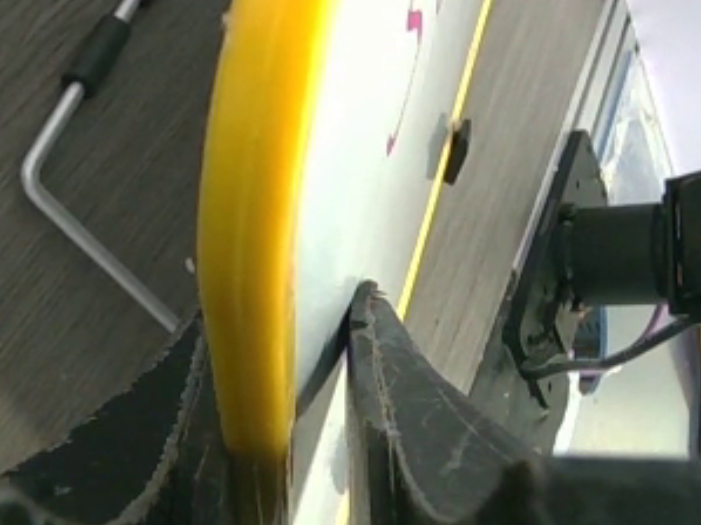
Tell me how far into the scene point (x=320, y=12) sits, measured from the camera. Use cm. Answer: Approximately 6.6 cm.
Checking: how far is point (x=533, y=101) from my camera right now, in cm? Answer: The depth is 58.2 cm.
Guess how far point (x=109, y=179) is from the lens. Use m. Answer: I'd say 0.266 m.
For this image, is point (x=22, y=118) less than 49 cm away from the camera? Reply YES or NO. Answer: YES
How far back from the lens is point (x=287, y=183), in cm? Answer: I'd estimate 7.0 cm.
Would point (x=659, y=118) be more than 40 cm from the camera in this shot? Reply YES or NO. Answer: YES
